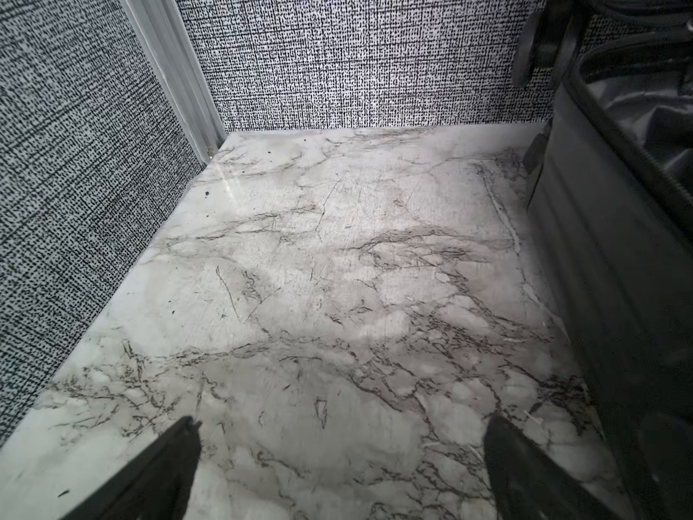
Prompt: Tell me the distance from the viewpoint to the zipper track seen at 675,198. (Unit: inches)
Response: Somewhere near 4.4 in.

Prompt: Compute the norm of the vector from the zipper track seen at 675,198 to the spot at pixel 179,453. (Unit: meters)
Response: roughly 0.188 m

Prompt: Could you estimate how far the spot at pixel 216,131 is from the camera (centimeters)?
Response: 42.8 cm from the camera.

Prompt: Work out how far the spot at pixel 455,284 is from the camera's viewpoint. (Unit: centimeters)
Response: 22.5 cm or so.

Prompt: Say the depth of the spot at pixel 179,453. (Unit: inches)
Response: Approximately 3.2 in.

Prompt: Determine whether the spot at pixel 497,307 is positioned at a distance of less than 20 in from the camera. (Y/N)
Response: Y

